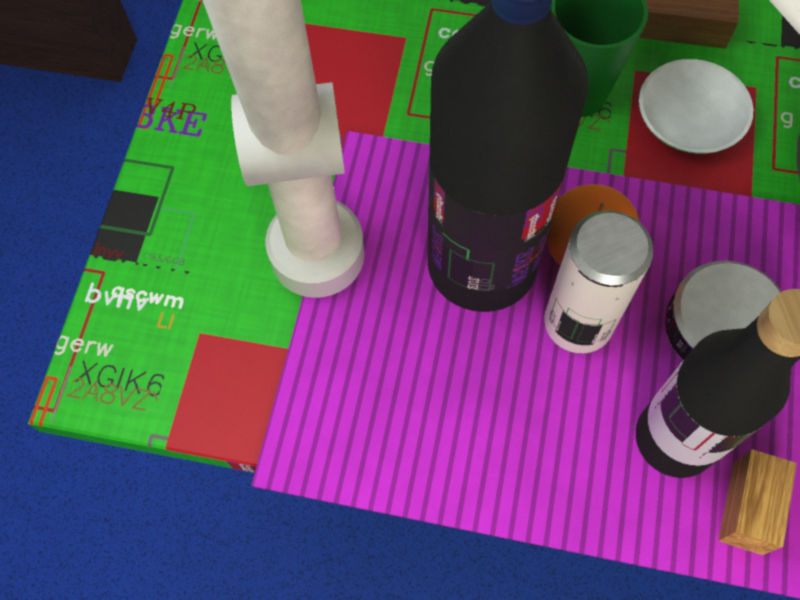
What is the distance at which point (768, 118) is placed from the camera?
768 millimetres

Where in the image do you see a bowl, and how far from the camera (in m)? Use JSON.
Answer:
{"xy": [696, 106], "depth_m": 0.769}

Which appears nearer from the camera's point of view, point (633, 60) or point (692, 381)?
point (692, 381)

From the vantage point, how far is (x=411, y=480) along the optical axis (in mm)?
648

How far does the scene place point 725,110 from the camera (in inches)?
30.10

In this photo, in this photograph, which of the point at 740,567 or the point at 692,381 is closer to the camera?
the point at 692,381

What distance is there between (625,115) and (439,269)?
0.236 m

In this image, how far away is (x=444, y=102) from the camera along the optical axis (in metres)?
0.492

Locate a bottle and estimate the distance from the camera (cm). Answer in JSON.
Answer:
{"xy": [722, 391], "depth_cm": 50.6}

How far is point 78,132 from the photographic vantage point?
6.010 feet

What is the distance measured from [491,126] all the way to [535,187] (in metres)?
0.067

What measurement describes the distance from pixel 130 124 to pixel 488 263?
1.403 meters

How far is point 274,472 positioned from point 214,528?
3.030 feet

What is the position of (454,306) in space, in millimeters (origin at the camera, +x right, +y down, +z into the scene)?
(42, 5, 701)

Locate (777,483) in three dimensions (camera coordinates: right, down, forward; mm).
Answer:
(253, 123, 603)

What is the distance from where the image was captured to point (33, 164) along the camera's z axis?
5.917ft

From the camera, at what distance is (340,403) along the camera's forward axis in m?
0.672

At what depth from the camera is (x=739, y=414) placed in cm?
51.1

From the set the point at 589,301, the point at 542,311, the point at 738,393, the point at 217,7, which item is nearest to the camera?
the point at 217,7
